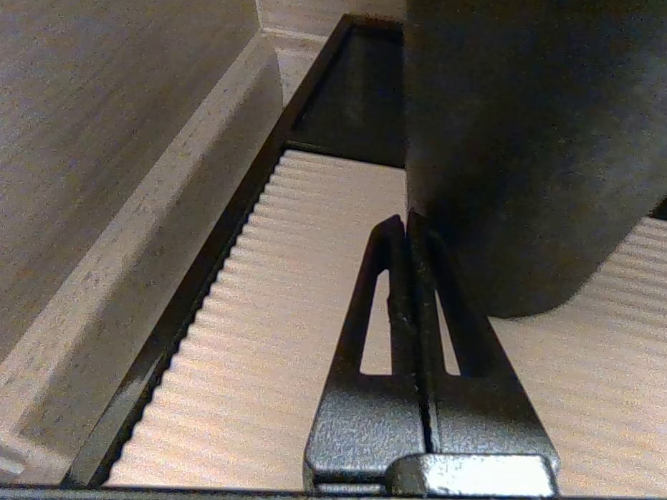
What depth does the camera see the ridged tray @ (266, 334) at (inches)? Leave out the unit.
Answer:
5.6
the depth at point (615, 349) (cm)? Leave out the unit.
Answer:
14.1
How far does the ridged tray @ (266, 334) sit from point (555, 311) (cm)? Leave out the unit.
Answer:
9.4
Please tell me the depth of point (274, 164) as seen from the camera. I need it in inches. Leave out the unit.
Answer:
7.3
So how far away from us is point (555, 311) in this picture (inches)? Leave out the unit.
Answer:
5.9
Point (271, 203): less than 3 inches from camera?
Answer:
no
